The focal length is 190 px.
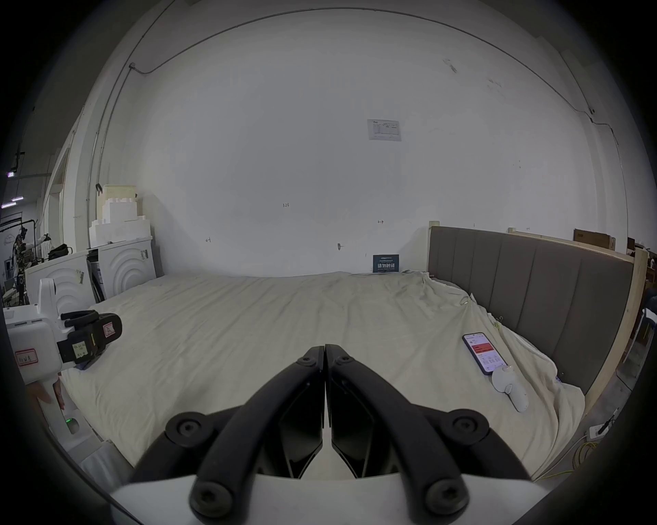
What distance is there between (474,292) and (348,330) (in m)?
0.528

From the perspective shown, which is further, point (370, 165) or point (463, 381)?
point (370, 165)

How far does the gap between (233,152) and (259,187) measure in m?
0.359

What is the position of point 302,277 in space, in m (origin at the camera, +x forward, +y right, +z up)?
(1.179, -0.161, -0.086)

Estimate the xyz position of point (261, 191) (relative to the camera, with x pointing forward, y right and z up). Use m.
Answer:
(1.199, -0.452, 0.479)

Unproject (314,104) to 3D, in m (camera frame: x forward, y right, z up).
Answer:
(1.048, -0.094, 1.089)

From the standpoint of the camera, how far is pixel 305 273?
1.298 meters

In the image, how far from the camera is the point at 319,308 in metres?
0.741

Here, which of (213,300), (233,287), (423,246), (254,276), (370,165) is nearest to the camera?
(213,300)

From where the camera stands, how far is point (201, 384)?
1.083 ft

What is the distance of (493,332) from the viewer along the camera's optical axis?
42.4cm

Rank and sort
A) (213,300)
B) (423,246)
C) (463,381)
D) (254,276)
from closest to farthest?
(463,381), (213,300), (423,246), (254,276)

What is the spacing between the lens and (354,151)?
3.678 ft

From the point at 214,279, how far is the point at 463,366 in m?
1.364

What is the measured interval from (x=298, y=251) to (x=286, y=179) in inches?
19.12

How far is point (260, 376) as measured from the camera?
38.7 cm

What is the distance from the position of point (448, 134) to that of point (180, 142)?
6.938 feet

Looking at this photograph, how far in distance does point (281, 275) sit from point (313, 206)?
51.6 centimetres

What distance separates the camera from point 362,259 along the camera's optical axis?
4.136ft

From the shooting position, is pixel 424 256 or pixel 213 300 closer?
pixel 213 300

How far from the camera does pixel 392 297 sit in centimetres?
78.7

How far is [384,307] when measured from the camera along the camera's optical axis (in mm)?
710

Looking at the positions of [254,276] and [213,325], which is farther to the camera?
[254,276]
